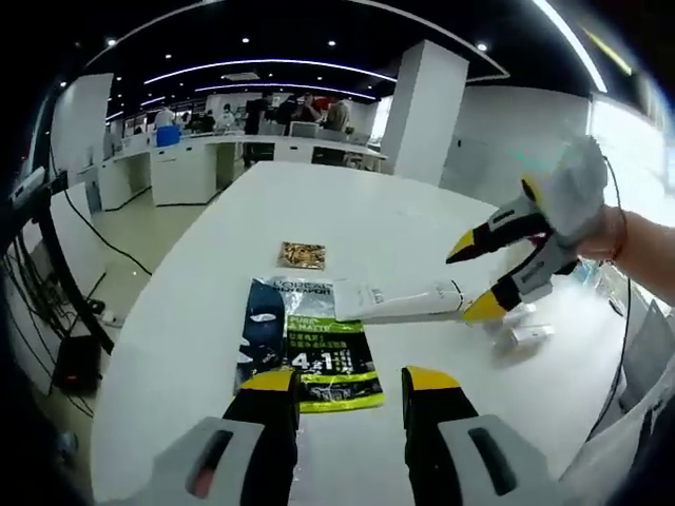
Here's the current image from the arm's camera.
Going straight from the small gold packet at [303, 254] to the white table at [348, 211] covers 21.1 centimeters.
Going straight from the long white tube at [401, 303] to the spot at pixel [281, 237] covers 20.8 centimeters.
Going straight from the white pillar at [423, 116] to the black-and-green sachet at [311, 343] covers 265.0 centimeters.
